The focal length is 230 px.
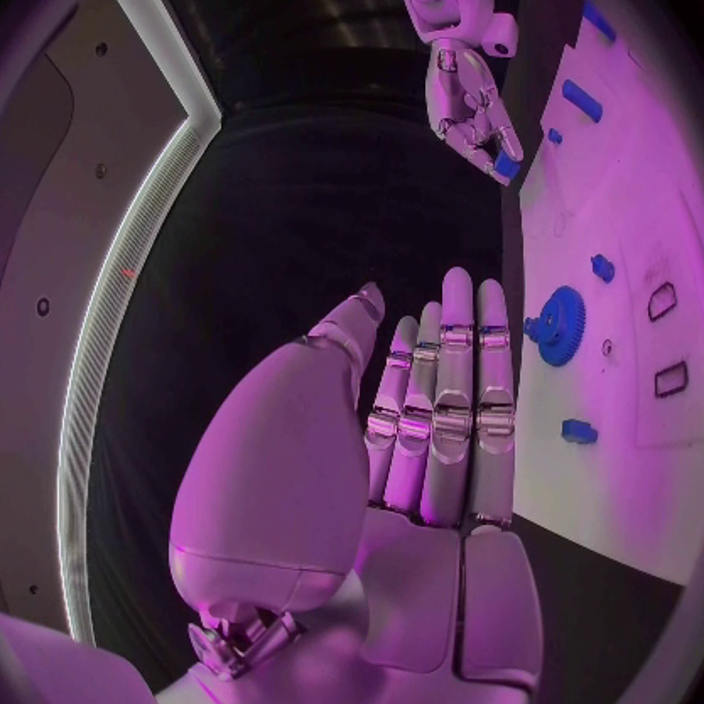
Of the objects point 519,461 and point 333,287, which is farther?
point 333,287

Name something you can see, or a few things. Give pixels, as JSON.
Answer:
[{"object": "gear", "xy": [561, 324]}]

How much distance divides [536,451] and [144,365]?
1246 mm

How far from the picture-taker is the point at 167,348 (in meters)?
0.74

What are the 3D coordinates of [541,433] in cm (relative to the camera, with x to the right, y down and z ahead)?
(18.1, 5.8, 17.1)

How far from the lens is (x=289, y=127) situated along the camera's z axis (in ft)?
2.80

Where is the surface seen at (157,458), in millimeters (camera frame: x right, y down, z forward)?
(-754, 321, 656)

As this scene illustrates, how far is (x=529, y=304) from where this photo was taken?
0.749 feet

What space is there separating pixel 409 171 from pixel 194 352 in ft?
2.91

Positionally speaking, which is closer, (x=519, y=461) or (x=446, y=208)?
(x=519, y=461)

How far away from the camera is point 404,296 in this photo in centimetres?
60.5

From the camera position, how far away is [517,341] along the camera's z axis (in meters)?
0.24

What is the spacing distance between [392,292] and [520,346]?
0.41 metres

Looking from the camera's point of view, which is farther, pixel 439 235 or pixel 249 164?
pixel 249 164

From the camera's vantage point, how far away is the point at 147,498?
0.63 meters

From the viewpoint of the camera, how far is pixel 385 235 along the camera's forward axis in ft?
2.10

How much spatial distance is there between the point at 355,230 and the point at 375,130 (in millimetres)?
410

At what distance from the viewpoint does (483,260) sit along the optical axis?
0.61 meters
